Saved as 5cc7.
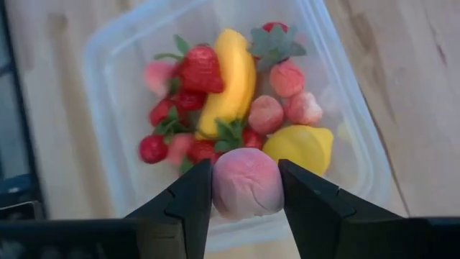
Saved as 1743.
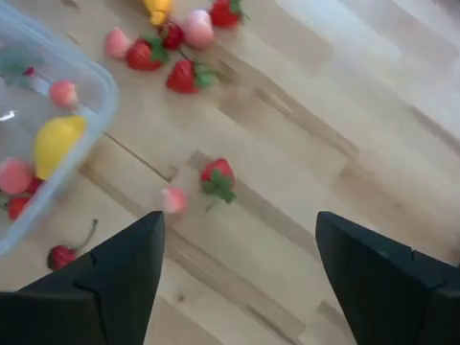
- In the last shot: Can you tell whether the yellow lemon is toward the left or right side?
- left
